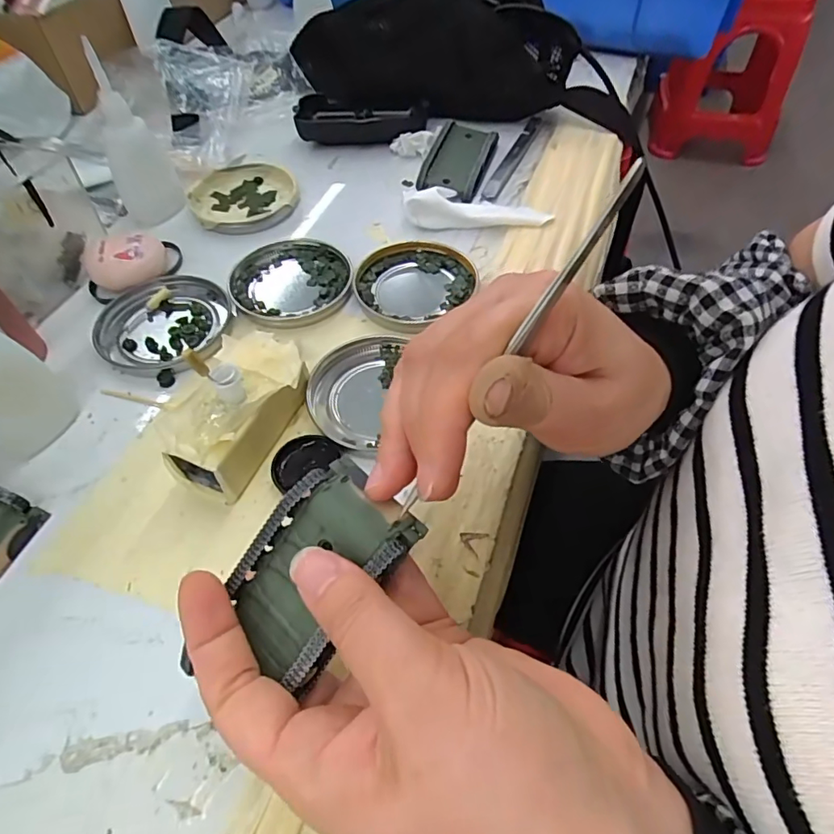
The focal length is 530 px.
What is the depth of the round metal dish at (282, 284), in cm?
34.9
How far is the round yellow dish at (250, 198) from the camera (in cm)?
41.0
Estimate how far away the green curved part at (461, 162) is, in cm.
42.1
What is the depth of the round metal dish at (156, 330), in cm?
32.7
